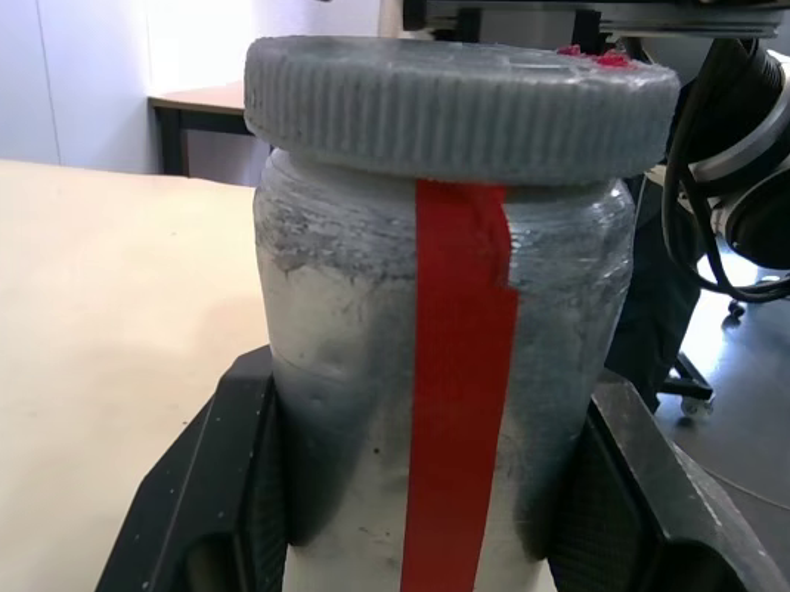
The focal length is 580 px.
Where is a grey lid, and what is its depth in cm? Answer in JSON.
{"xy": [405, 108], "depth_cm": 5.4}
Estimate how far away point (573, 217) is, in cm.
6.0
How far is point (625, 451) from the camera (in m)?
0.065
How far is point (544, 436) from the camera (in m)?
0.066
